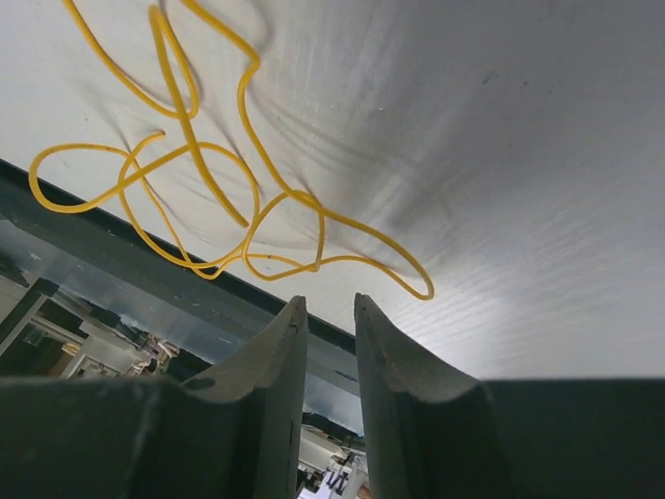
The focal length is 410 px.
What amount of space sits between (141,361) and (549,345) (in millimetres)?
1017

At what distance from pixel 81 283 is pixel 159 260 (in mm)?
346

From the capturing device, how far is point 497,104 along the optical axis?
0.079 metres

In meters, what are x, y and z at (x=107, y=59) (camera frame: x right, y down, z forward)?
(-0.065, -0.055, 0.116)

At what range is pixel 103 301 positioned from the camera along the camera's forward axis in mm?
643

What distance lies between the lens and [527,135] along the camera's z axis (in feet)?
0.268

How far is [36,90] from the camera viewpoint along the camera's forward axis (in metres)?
0.150

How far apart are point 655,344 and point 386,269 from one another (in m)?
0.090

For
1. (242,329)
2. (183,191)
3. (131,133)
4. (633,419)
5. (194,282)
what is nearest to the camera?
(633,419)

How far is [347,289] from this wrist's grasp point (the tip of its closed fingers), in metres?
0.043

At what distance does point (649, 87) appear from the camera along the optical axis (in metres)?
0.065

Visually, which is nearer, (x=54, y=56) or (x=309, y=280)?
(x=54, y=56)

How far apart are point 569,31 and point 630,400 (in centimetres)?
5.8

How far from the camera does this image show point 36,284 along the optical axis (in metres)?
0.720

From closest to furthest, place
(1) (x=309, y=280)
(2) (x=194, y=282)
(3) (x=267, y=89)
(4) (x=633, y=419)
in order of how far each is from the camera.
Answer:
(4) (x=633, y=419)
(3) (x=267, y=89)
(1) (x=309, y=280)
(2) (x=194, y=282)

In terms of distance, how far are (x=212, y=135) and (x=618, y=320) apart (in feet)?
0.458

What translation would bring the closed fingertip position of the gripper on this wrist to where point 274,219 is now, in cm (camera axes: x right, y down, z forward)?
(-2.1, -3.0, 1.2)

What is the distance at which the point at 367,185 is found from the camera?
118mm

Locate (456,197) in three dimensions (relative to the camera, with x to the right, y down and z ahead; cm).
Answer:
(3.3, -1.4, 10.6)

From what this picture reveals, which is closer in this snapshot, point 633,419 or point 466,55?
point 633,419

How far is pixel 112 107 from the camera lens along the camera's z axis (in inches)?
5.46

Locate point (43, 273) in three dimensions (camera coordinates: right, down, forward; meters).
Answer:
(-0.466, 0.036, 0.645)

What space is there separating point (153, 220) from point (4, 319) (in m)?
2.466

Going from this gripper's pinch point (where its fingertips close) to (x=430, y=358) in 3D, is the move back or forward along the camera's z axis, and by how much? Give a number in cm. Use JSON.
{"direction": "back", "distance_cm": 6.2}

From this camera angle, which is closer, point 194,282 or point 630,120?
point 630,120

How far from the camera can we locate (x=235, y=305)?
0.298 m

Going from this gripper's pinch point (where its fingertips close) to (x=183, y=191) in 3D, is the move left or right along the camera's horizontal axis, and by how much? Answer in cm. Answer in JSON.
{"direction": "left", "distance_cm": 6.3}
